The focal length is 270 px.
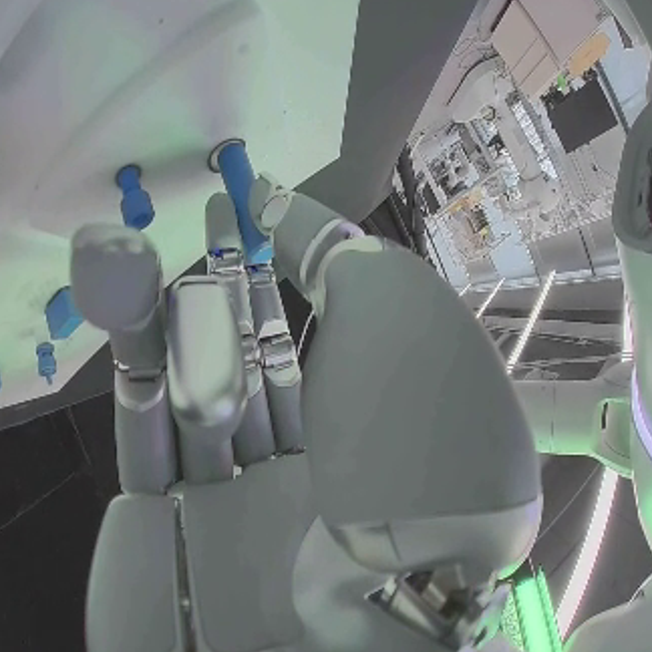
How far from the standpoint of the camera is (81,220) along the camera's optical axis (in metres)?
0.089

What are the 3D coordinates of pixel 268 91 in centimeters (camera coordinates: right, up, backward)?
(-2.8, 9.0, -10.9)

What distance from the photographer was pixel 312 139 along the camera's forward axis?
178 mm

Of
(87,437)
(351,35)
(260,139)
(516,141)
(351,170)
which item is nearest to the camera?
(351,35)

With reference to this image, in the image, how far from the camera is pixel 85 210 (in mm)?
87

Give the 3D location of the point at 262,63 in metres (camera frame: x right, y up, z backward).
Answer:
(-0.027, 0.089, -0.092)

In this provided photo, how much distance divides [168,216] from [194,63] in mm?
82

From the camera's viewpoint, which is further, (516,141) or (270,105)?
(516,141)

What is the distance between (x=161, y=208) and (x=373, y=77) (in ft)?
0.497

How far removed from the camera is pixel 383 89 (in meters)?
0.173

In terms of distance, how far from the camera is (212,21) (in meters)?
0.062

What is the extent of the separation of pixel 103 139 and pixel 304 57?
9.4 cm

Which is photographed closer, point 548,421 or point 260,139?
point 260,139

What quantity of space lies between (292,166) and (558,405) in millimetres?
419

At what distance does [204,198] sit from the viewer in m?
0.149

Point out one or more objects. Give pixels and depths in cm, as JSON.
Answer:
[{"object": "slim blue peg", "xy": [240, 200], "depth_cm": 11.9}]

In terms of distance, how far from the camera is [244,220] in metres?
0.119

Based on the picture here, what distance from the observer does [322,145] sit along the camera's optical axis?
0.196 metres
